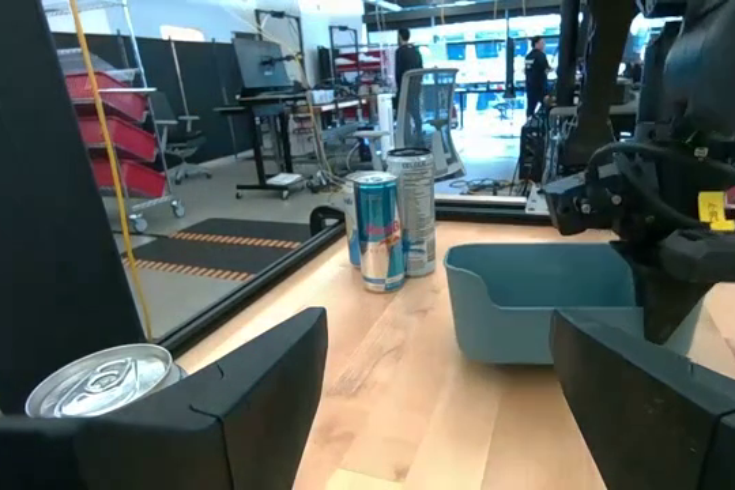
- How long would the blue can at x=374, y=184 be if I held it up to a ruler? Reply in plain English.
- The maximum extent of the blue can at x=374, y=184 is roughly 152 mm.
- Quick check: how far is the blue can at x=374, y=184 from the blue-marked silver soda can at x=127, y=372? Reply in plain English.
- A string stretched from the blue can at x=374, y=184 to the blue-marked silver soda can at x=127, y=372 would measure 362 mm.
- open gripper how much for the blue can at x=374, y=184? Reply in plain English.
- The real width of the blue can at x=374, y=184 is roughly 53 mm.
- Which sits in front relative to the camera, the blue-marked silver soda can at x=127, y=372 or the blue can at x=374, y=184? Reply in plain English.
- The blue-marked silver soda can at x=127, y=372 and the blue can at x=374, y=184 differ in depth, and the closer of them is the blue-marked silver soda can.
